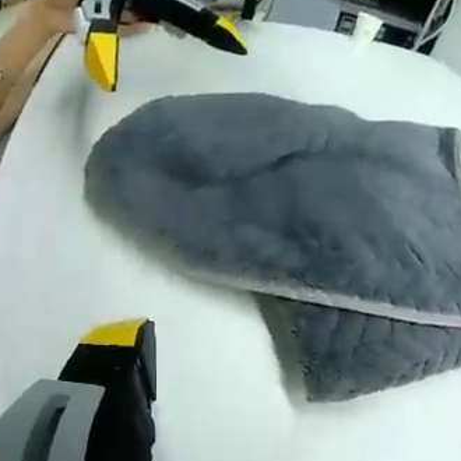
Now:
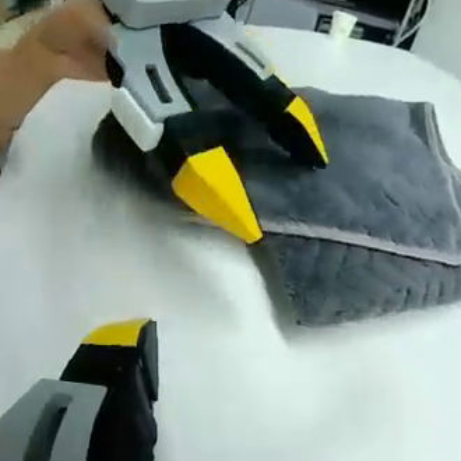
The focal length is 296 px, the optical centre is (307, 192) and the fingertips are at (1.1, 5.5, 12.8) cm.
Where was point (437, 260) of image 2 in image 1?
[459, 326]
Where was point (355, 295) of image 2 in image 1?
[371, 374]
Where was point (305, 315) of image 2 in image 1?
[317, 391]
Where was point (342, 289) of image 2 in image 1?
[359, 368]
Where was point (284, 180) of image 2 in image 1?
[301, 232]
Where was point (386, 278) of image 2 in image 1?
[405, 352]
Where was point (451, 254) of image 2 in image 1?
out of view
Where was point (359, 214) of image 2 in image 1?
[383, 276]
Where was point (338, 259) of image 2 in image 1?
[357, 331]
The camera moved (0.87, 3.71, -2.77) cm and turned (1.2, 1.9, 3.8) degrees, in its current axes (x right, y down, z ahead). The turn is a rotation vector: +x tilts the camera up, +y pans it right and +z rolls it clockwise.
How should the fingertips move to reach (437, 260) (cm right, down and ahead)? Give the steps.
Same point in image 1: (459, 326)
Lens distortion: too large to triangulate
Estimated depth ≈ 19.6 cm
Right of the camera ≈ 9.5 cm
Down from the camera ≈ 5.0 cm
Offset = (right, down, depth) − fingertips = (9.5, 5.0, 19.6) − (1.1, 5.5, 12.8) = (8.4, -0.5, 6.8) cm
Between the fingers? no
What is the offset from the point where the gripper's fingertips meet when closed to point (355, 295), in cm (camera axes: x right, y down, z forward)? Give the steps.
Same point in image 1: (371, 374)
Lens distortion: too large to triangulate
Estimated depth ≈ 15.9 cm
Right of the camera ≈ 2.7 cm
Down from the camera ≈ 5.9 cm
Offset = (right, down, depth) − fingertips = (2.7, 5.9, 15.9) − (1.1, 5.5, 12.8) = (1.6, 0.4, 3.1) cm
Between the fingers? no
